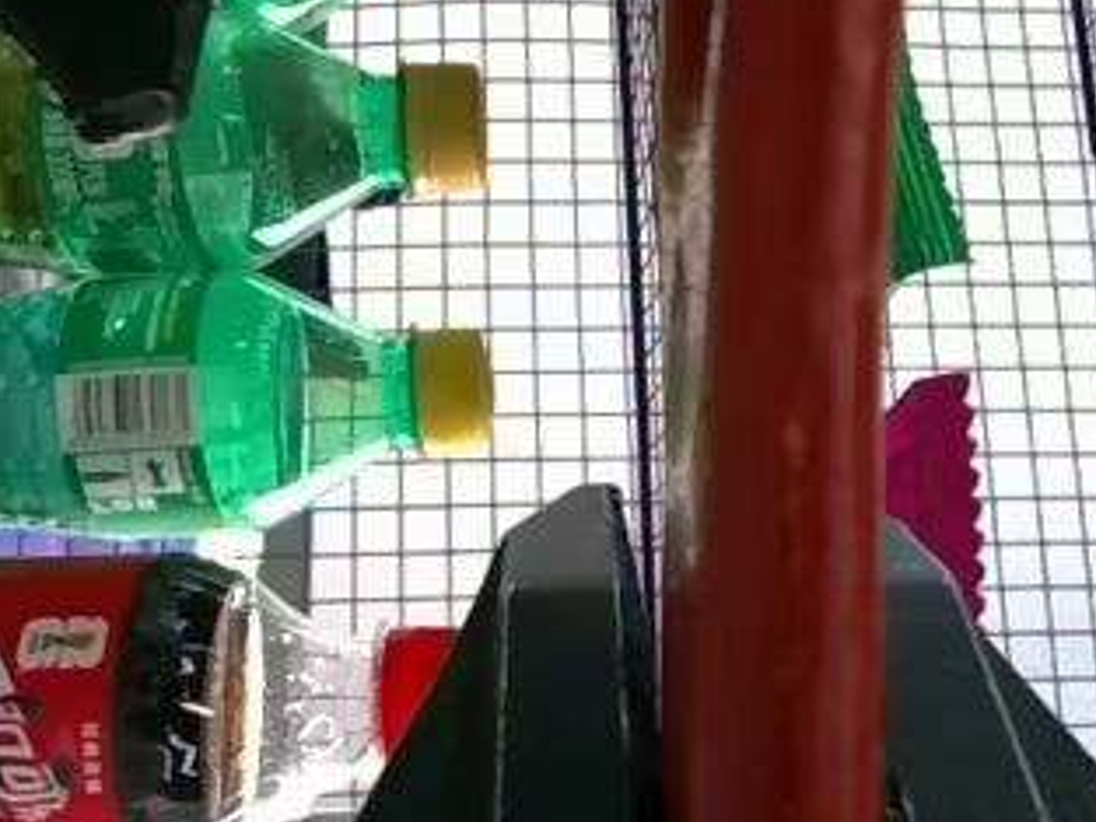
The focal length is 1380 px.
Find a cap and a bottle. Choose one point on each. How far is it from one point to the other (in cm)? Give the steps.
Cap: at (446, 113), depth ≈ 32.1 cm
Bottle: at (155, 404), depth ≈ 28.4 cm
Gap in the image plane ≈ 8.9 cm
Depth gap = 32.1 - 28.4 = 3.7 cm
Total distance = sqrt(gap in the image plane^2 + depth gap^2) = sqrt(8.9^2 + 3.7^2) = 9.6 cm
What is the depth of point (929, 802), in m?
0.064
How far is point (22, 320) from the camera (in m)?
0.292
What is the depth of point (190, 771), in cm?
23.5
